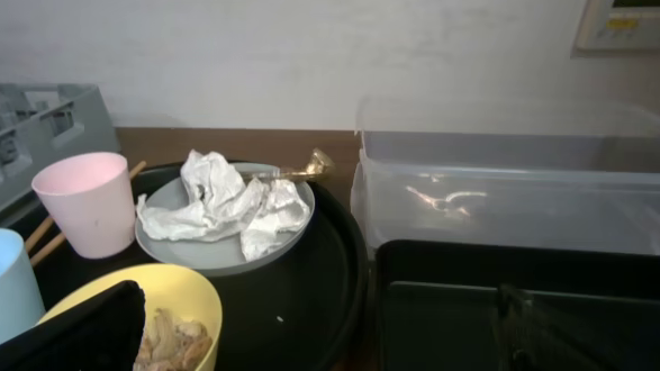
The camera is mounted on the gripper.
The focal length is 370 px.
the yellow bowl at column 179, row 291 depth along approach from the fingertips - 133 millimetres.
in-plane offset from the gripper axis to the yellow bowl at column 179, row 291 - Left: 100 millimetres and down: 122 millimetres.
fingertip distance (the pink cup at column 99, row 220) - 300 millimetres.
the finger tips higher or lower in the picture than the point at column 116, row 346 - Higher.
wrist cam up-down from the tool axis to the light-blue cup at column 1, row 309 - Down: 101 millimetres.
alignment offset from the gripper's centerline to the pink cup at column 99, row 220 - Left: 194 millimetres and down: 107 millimetres.
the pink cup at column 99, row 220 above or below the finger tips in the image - Above.
